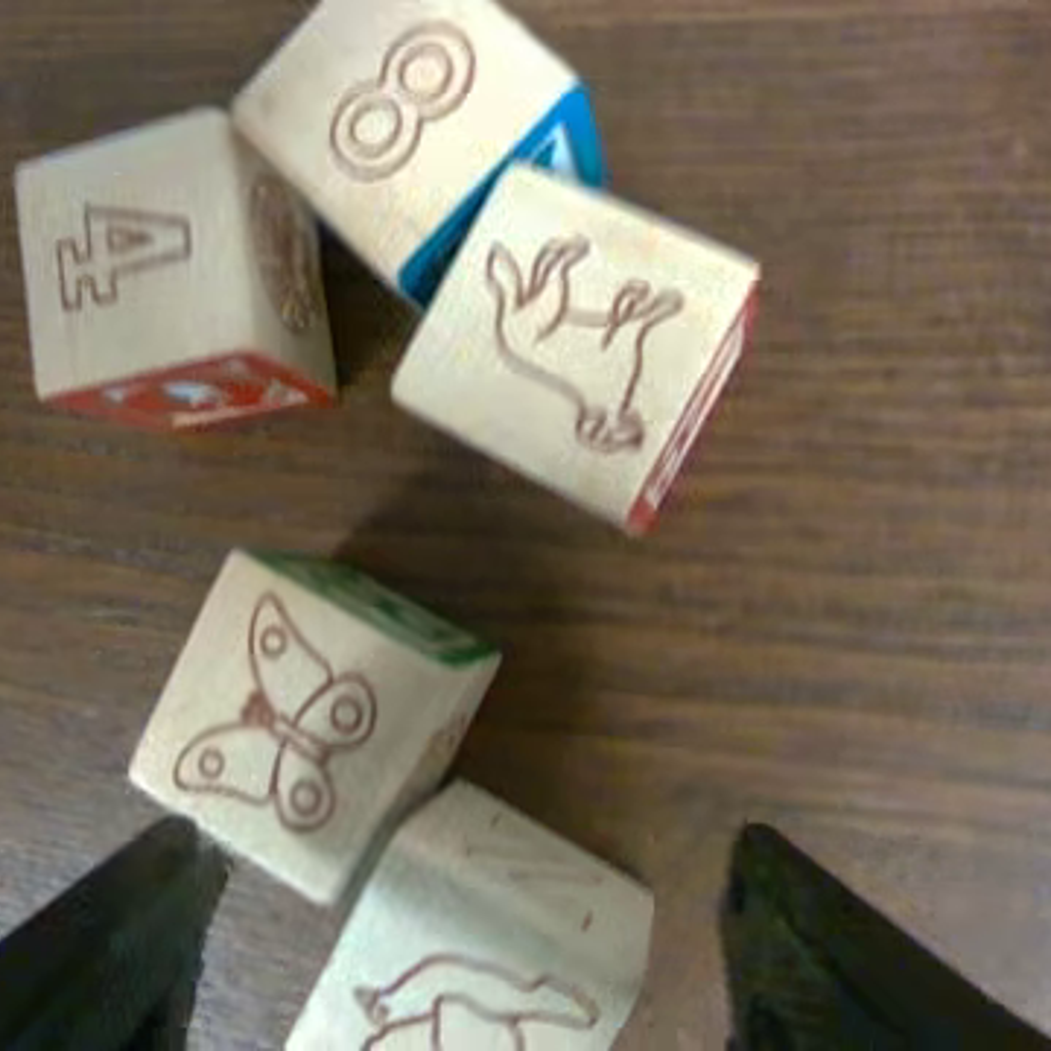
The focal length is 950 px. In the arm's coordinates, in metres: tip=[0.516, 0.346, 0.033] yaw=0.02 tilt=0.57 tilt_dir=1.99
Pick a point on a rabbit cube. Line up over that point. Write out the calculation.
Rabbit cube: at (576, 334)
Spot straight below the gripper: (481, 843)
Error right in the picture ≈ 0.011 m
Error up in the picture ≈ 0.055 m
Picture right, in the arm's axes = (cos(yaw), sin(yaw)) = (cos(0.02), sin(0.02)) = (1.000, 0.020)
Picture up, in the arm's axes = (-sin(yaw), cos(yaw)) = (-0.020, 1.000)
Move = error right × picture right + error up × picture up = 0.011 × (1.000, 0.020) + 0.055 × (-0.020, 1.000) = (0.010, 0.055) m
Goal = tip + move = (0.516, 0.346) + (0.010, 0.055) = (0.526, 0.401) m
Distance to move = √(0.010² + 0.055²) = 0.056 m
Lined up already (within 0.02 m)? 0.056 ≥ 0.02, so no
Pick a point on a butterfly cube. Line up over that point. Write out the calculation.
Butterfly cube: at (310, 716)
Spot straight below the gripper: (481, 843)
Error right in the picture ≈ -0.019 m
Error up in the picture ≈ 0.013 m
Picture right, in the arm's axes = (cos(yaw), sin(yaw)) = (cos(0.02), sin(0.02)) = (1.000, 0.020)
Picture up, in the arm's axes = (-sin(yaw), cos(yaw)) = (-0.020, 1.000)
Move = error right × picture right + error up × picture up = -0.019 × (1.000, 0.020) + 0.013 × (-0.020, 1.000) = (-0.019, 0.013) m
Goal = tip + move = (0.516, 0.346) + (-0.019, 0.013) = (0.497, 0.359) m
Distance to move = √((-0.019)² + 0.013²) = 0.023 m
Lined up already (within 0.02 m)? 0.023 ≥ 0.02, so no
